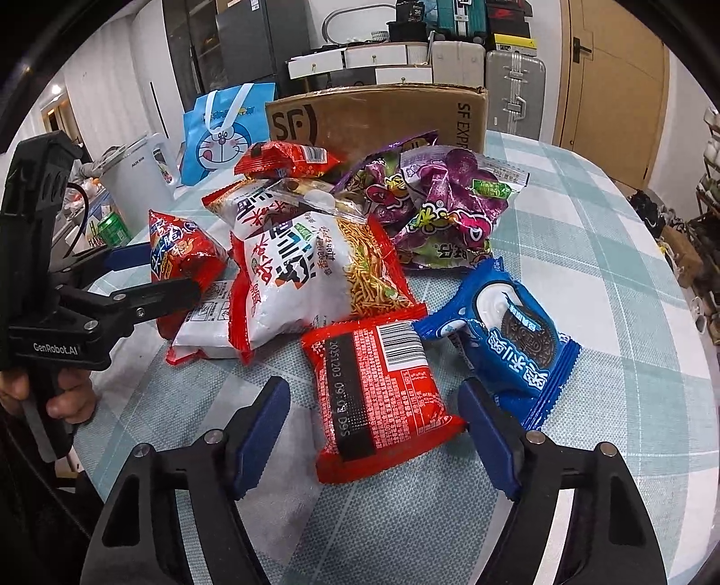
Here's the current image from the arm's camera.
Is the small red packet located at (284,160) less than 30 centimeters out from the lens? yep
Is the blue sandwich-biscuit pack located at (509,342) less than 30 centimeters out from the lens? yep
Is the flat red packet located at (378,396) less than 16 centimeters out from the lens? yep
